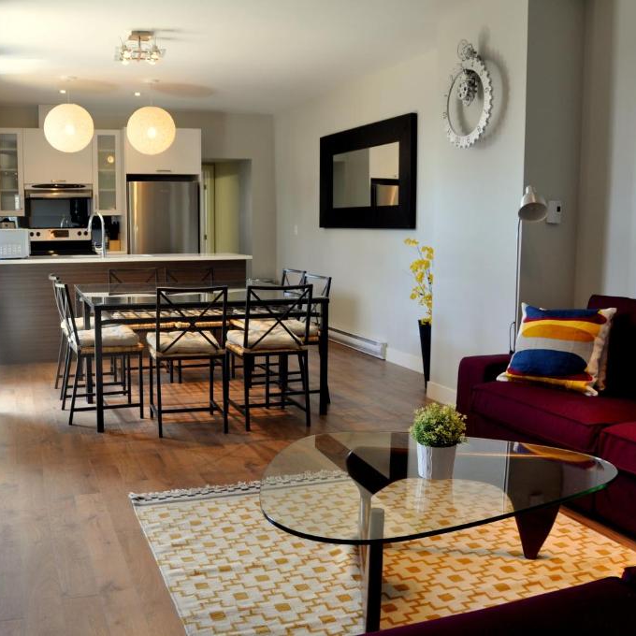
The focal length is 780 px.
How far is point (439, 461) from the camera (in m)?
2.486
